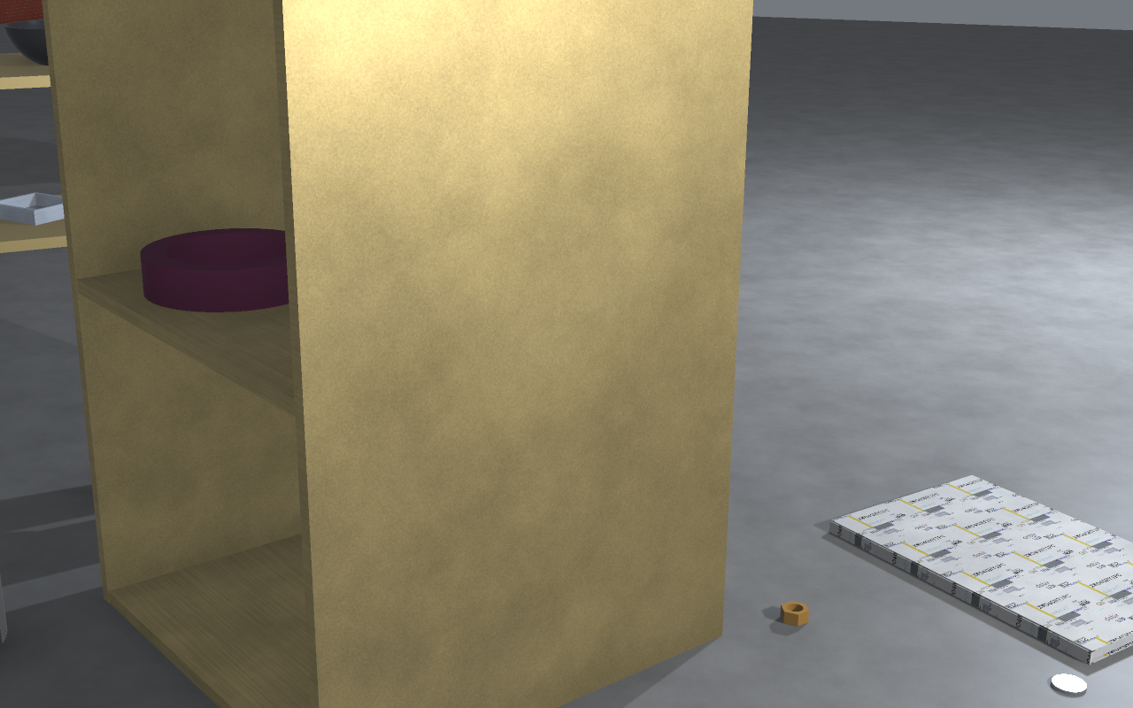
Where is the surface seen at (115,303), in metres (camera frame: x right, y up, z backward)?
(-0.257, 0.029, -0.814)

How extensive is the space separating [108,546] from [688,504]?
14.72 inches

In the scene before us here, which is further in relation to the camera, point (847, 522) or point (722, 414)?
point (847, 522)

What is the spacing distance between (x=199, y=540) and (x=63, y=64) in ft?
1.063

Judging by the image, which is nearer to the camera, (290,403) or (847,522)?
(290,403)

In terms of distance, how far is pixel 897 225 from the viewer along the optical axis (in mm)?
1974

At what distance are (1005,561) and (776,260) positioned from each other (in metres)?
0.851

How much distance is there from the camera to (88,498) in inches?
42.51

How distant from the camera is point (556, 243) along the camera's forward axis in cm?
72.6

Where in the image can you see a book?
[1009, 561]

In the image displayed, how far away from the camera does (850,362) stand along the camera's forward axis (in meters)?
1.405

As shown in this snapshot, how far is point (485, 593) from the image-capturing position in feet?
2.477

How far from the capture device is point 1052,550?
38.99 inches

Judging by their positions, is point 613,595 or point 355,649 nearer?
point 355,649

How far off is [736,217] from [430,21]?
9.30 inches

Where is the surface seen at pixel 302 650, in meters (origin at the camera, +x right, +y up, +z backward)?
(-0.158, -0.177, -0.854)

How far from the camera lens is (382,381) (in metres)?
0.678

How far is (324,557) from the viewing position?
682mm
